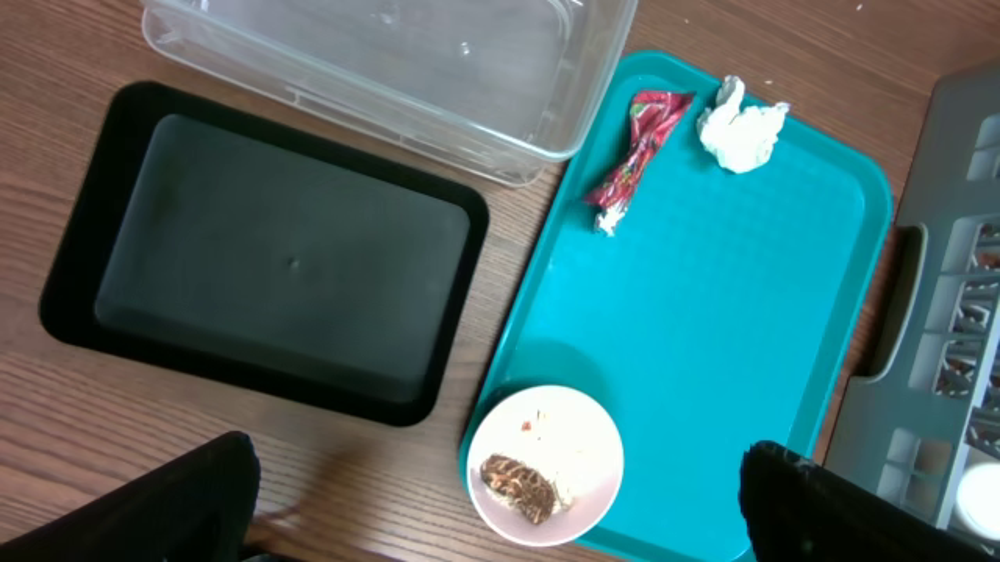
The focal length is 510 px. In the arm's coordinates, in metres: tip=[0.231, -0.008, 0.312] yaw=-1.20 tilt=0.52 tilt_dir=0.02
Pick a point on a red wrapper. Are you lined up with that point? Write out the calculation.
Red wrapper: pixel (658, 108)
Where the gripper would land: (422, 333)
Gap right in the image ≈ 0.189 m
Gap up in the image ≈ 0.189 m
Image right, in the arm's axes = (cos(yaw), sin(yaw)) = (cos(-1.20), sin(-1.20)) = (0.362, -0.932)
Image up, in the arm's axes = (-sin(yaw), cos(yaw)) = (0.932, 0.362)
Move = gap right * image right + gap up * image up = 0.189 * (0.362, -0.932) + 0.189 * (0.932, 0.362) = (0.245, -0.108) m
New position = tip + move = (0.231, -0.008) + (0.245, -0.108) = (0.476, -0.116) m
Distance to move = sqrt(0.245^2 + (-0.108)^2) = 0.268 m
Lined up (within 0.02 m)? 0.268 >= 0.02, so no
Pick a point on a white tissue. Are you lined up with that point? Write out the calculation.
White tissue: pixel (738, 133)
Where the gripper would land: (422, 333)
Gap right in the image ≈ 0.257 m
Gap up in the image ≈ 0.170 m
Image right, in the arm's axes = (cos(yaw), sin(yaw)) = (cos(-1.20), sin(-1.20)) = (0.362, -0.932)
Image up, in the arm's axes = (-sin(yaw), cos(yaw)) = (0.932, 0.362)
Move = gap right * image right + gap up * image up = 0.257 * (0.362, -0.932) + 0.170 * (0.932, 0.362) = (0.251, -0.178) m
New position = tip + move = (0.231, -0.008) + (0.251, -0.178) = (0.482, -0.186) m
Distance to move = sqrt(0.251^2 + (-0.178)^2) = 0.308 m
Lined up (within 0.02 m)? 0.308 >= 0.02, so no
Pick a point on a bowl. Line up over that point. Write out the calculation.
Bowl: pixel (547, 428)
Where the gripper would land: (422, 333)
Gap right in the image ≈ 0.100 m
Gap up in the image ≈ -0.076 m
Image right, in the arm's axes = (cos(yaw), sin(yaw)) = (cos(-1.20), sin(-1.20)) = (0.362, -0.932)
Image up, in the arm's axes = (-sin(yaw), cos(yaw)) = (0.932, 0.362)
Move = gap right * image right + gap up * image up = 0.100 * (0.362, -0.932) + (-0.076) * (0.932, 0.362) = (-0.035, -0.121) m
New position = tip + move = (0.231, -0.008) + (-0.035, -0.121) = (0.196, -0.129) m
Distance to move = sqrt((-0.035)^2 + (-0.121)^2) = 0.126 m
Lined up to begin with (within 0.02 m)? 0.126 >= 0.02, so no
